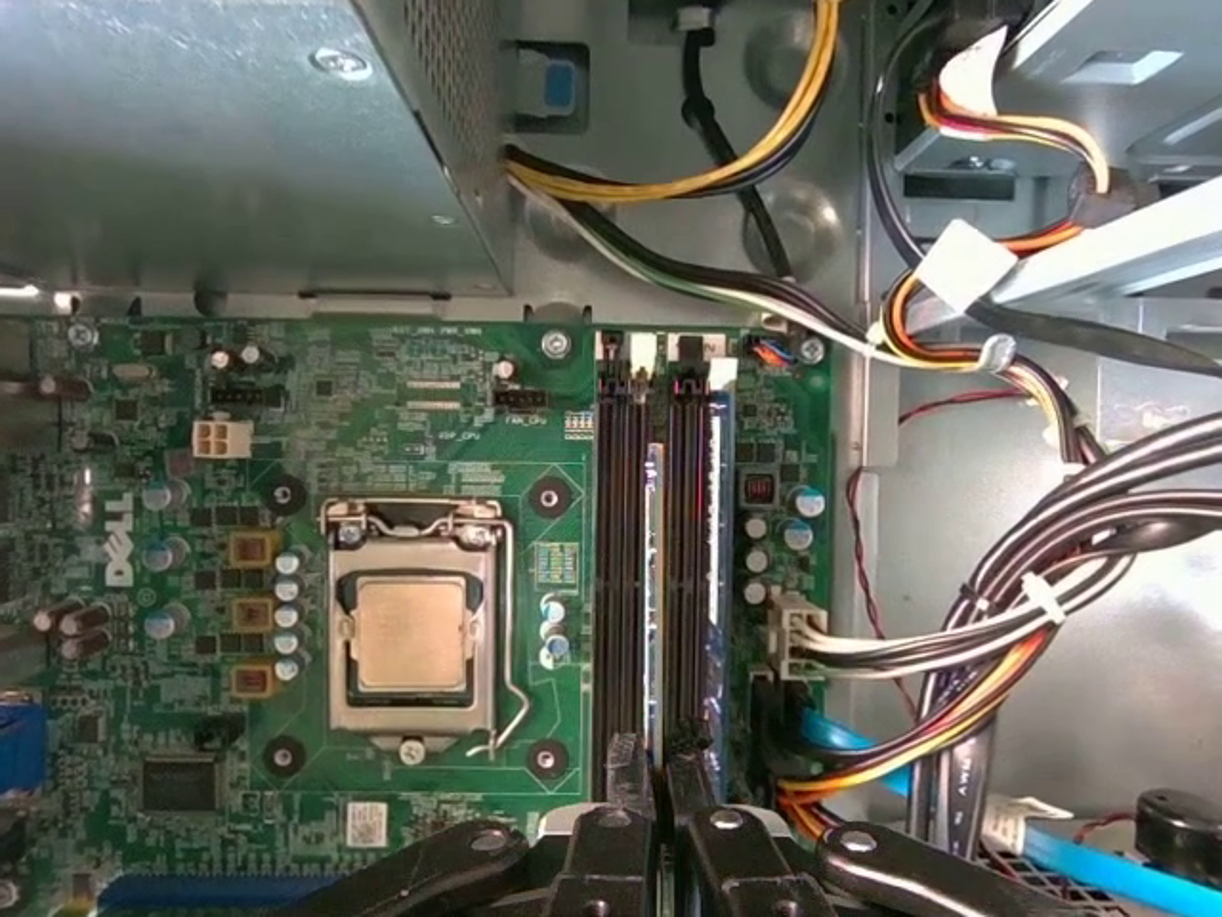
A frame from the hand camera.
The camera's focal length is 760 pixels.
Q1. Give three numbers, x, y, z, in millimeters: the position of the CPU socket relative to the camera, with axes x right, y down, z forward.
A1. (-54, 40, 211)

